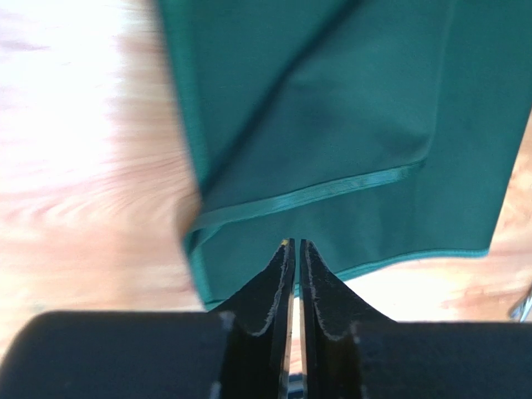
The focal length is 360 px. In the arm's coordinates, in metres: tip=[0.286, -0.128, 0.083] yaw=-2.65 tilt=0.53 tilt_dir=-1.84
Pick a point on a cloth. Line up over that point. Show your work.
Cloth: pixel (357, 98)
Where the gripper would land: (251, 177)
Error right in the image ≈ 0.067 m
Error up in the image ≈ 0.040 m
Image right, in the arm's axes = (cos(yaw), sin(yaw)) = (cos(-2.65), sin(-2.65)) = (-0.882, -0.472)
Image up, in the arm's axes = (-sin(yaw), cos(yaw)) = (0.472, -0.882)
Move = error right × image right + error up × image up = 0.067 × (-0.882, -0.472) + 0.040 × (0.472, -0.882) = (-0.040, -0.067) m
Goal = tip + move = (0.286, -0.128) + (-0.040, -0.067) = (0.246, -0.195) m
Length of the move = √((-0.040)² + (-0.067)²) = 0.078 m
Lined up to begin with (within 0.02 m)? 0.078 ≥ 0.02, so no
